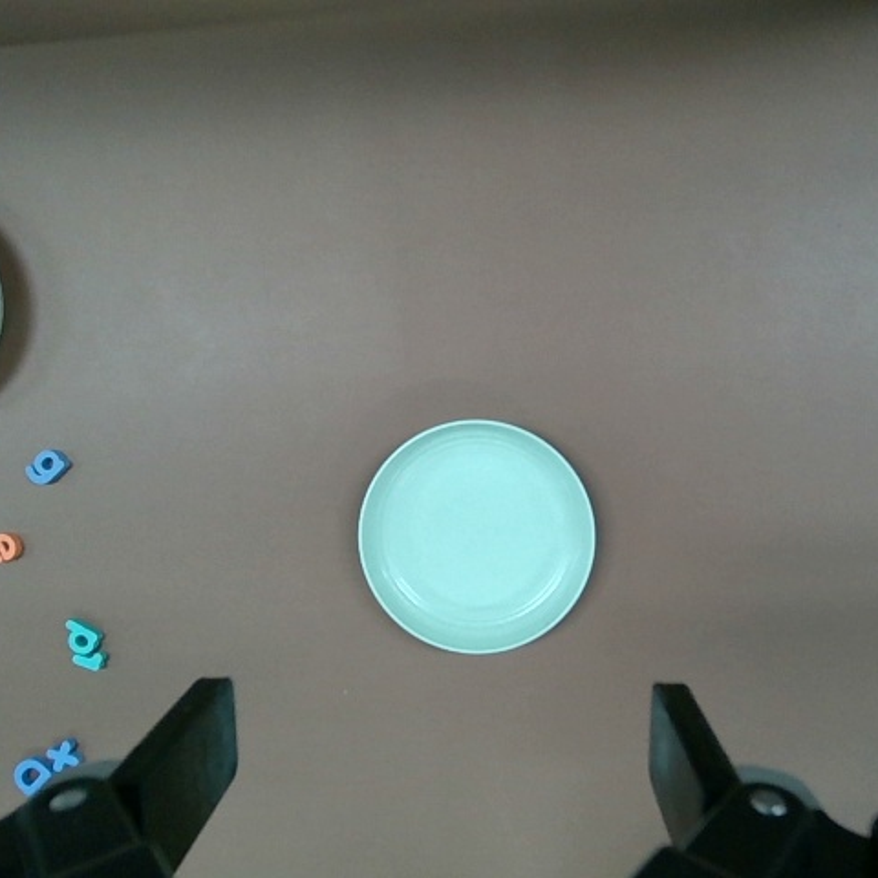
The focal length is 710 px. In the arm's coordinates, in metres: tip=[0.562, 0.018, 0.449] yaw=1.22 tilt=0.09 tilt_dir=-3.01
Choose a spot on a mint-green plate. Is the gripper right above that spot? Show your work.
Mint-green plate: at (478, 516)
Where the gripper would land: (501, 492)
Error right in the picture ≈ -0.020 m
Error up in the picture ≈ -0.021 m
Picture right, in the arm's axes = (cos(yaw), sin(yaw)) = (cos(1.22), sin(1.22)) = (0.344, 0.939)
Picture up, in the arm's axes = (-sin(yaw), cos(yaw)) = (-0.939, 0.344)
Move = error right × picture right + error up × picture up = -0.020 × (0.344, 0.939) + (-0.021) × (-0.939, 0.344) = (0.013, -0.026) m
Target = tip + move = (0.562, 0.018) + (0.013, -0.026) = (0.575, -0.008) m
Distance to move = √(0.013² + (-0.026)²) = 0.029 m
Lined up (within 0.02 m)? 0.029 ≥ 0.02, so no
